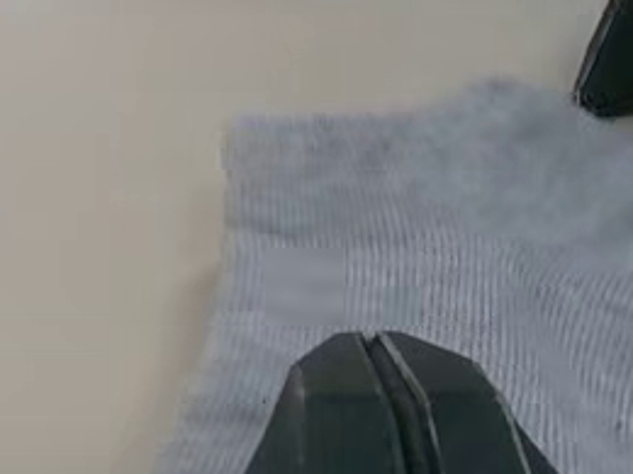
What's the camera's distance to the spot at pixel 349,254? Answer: Estimated at 141 mm.
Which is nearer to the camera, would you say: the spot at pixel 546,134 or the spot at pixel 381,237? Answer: It's the spot at pixel 381,237.
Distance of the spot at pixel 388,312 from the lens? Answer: Looks like 132 mm.
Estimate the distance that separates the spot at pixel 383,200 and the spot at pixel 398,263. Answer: Just about 15 mm.
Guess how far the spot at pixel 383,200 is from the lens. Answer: Estimated at 152 mm.
